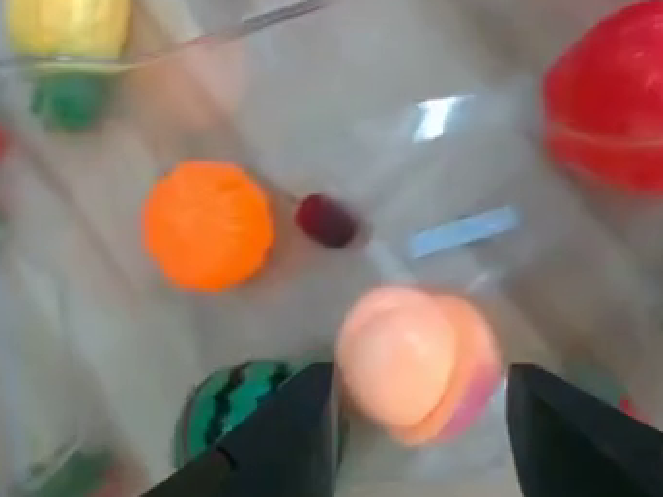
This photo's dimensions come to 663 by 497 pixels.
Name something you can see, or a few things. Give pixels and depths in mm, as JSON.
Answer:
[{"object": "red pepper", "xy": [638, 93], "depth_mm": 176}]

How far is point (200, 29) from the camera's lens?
0.954 feet

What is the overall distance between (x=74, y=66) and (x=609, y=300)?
23.9 cm

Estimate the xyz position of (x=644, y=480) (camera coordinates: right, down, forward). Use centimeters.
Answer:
(3.5, 2.6, 6.6)

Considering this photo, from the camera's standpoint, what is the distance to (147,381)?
290 millimetres

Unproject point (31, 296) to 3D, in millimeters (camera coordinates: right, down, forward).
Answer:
(-145, 24, 315)

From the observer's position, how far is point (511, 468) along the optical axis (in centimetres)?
23.3

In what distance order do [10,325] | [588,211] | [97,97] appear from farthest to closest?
1. [10,325]
2. [97,97]
3. [588,211]

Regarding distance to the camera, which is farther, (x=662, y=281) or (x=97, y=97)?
(x=97, y=97)

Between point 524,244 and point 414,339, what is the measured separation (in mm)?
62

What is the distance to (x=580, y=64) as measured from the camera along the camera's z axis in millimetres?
190

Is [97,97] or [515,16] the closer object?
[515,16]

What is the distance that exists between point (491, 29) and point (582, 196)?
74 mm

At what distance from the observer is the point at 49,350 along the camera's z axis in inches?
12.19

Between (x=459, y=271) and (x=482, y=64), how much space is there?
81mm

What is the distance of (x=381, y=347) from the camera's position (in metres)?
0.211

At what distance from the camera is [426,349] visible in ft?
0.675

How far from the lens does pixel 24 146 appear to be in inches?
12.66
